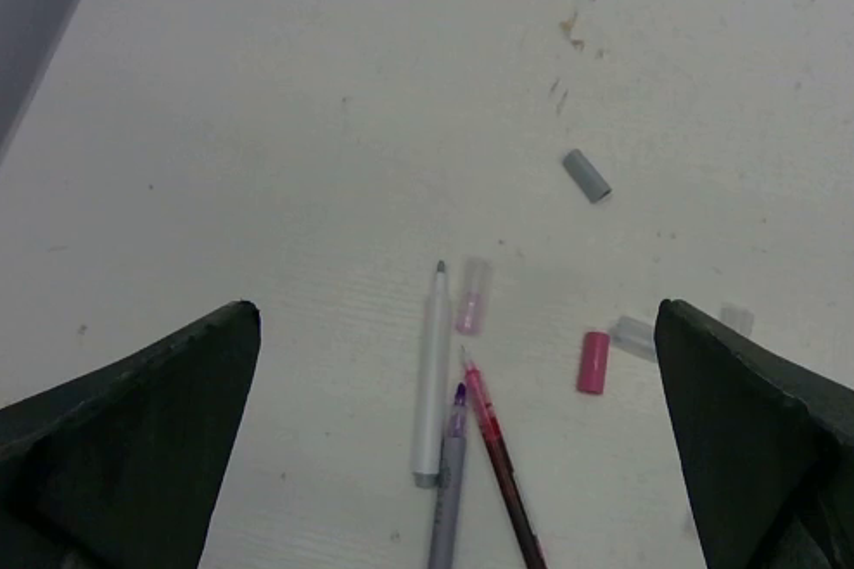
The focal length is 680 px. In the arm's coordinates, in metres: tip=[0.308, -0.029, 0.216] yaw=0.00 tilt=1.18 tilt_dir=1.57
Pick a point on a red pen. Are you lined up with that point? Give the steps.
Red pen: at (476, 386)
Where the gripper would land if it went straight down: (482, 383)
Error right in the image ≈ -0.003 m
Error up in the image ≈ -0.002 m
Image right, in the arm's axes = (cos(yaw), sin(yaw)) = (cos(0.00), sin(0.00)) = (1.000, 0.000)
Image up, in the arm's axes = (-sin(yaw), cos(yaw)) = (0.000, 1.000)
Move = error right × image right + error up × image up = -0.003 × (1.000, 0.000) + (-0.002) × (0.000, 1.000) = (-0.003, -0.002) m
Target = tip + move = (0.308, -0.029) + (-0.003, -0.002) = (0.305, -0.031) m
Length of the move = √((-0.003)² + (-0.002)²) = 0.004 m
Lined up (within 0.02 m)? 0.004 < 0.02, so yes
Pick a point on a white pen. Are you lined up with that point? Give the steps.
White pen: at (436, 326)
Where the gripper would land if it went straight down: (482, 383)
Error right in the image ≈ -0.023 m
Error up in the image ≈ 0.028 m
Image right, in the arm's axes = (cos(yaw), sin(yaw)) = (cos(0.00), sin(0.00)) = (1.000, 0.000)
Image up, in the arm's axes = (-sin(yaw), cos(yaw)) = (0.000, 1.000)
Move = error right × image right + error up × image up = -0.023 × (1.000, 0.000) + 0.028 × (0.000, 1.000) = (-0.023, 0.028) m
Target = tip + move = (0.308, -0.029) + (-0.023, 0.028) = (0.285, -0.001) m
Length of the move = √((-0.023)² + 0.028²) = 0.036 m
Lined up (within 0.02 m)? 0.036 ≥ 0.02, so no
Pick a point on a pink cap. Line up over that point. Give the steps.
Pink cap: at (593, 348)
Where the gripper would land if it went straight down: (482, 383)
Error right in the image ≈ 0.057 m
Error up in the image ≈ 0.017 m
Image right, in the arm's axes = (cos(yaw), sin(yaw)) = (cos(0.00), sin(0.00)) = (1.000, 0.000)
Image up, in the arm's axes = (-sin(yaw), cos(yaw)) = (0.000, 1.000)
Move = error right × image right + error up × image up = 0.057 × (1.000, 0.000) + 0.017 × (0.000, 1.000) = (0.057, 0.017) m
Target = tip + move = (0.308, -0.029) + (0.057, 0.017) = (0.365, -0.012) m
Length of the move = √(0.057² + 0.017²) = 0.059 m
Lined up to begin with (within 0.02 m)? 0.059 ≥ 0.02, so no
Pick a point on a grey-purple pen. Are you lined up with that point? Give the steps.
Grey-purple pen: at (452, 460)
Where the gripper would land if it went straight down: (482, 383)
Error right in the image ≈ -0.014 m
Error up in the image ≈ -0.036 m
Image right, in the arm's axes = (cos(yaw), sin(yaw)) = (cos(0.00), sin(0.00)) = (1.000, 0.000)
Image up, in the arm's axes = (-sin(yaw), cos(yaw)) = (0.000, 1.000)
Move = error right × image right + error up × image up = -0.014 × (1.000, 0.000) + (-0.036) × (0.000, 1.000) = (-0.014, -0.036) m
Target = tip + move = (0.308, -0.029) + (-0.014, -0.036) = (0.294, -0.065) m
Length of the move = √((-0.014)² + (-0.036)²) = 0.039 m
Lined up (within 0.02 m)? 0.039 ≥ 0.02, so no
